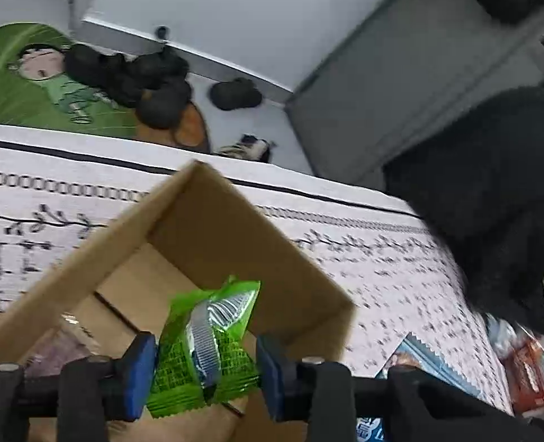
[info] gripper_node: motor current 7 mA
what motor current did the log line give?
the log line gave a motor current of 7 mA.

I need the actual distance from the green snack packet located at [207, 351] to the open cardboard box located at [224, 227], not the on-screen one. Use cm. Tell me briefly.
Best guess: 16.1 cm.

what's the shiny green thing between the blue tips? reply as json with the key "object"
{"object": "green packet"}

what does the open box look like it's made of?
brown cardboard

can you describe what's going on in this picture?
a dark gripper with blue tips is holding a shiny packet over an open box. the box sits on a white cloth with a small dark pattern, and there are a few more packets around. in the background there are some shoes on the floor near a colourful mat.

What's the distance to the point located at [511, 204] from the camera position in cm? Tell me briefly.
60.0 cm from the camera.

